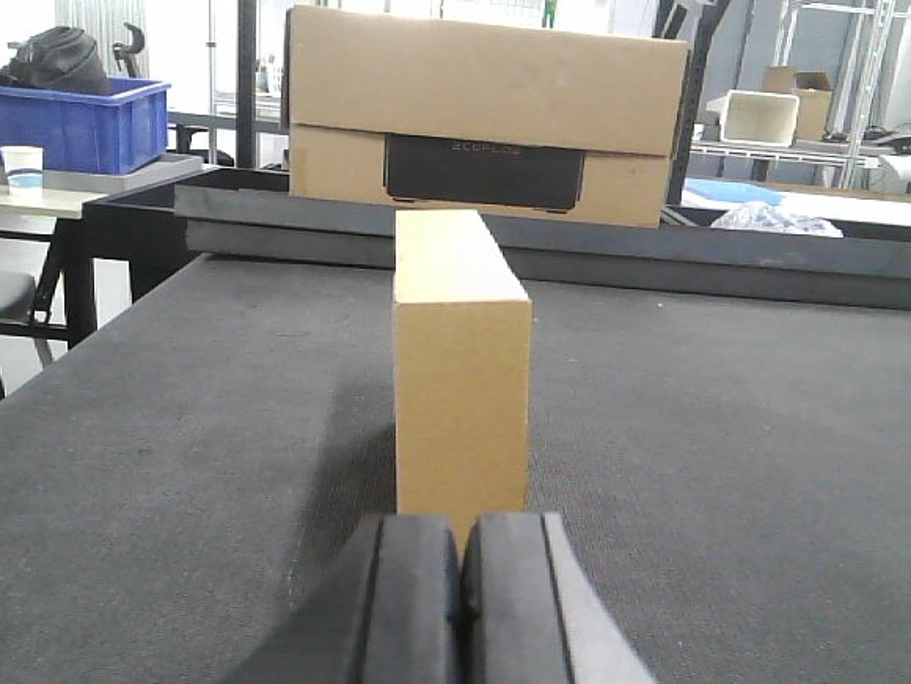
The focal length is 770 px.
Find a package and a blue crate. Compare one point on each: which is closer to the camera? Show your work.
Package: pixel (460, 364), depth ~ 31.5 cm
Blue crate: pixel (66, 125), depth ~ 153.3 cm
Depths: 31.5 < 153.3
Closer: package
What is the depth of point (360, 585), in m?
0.09
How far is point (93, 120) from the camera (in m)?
1.53
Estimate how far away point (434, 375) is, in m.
0.32
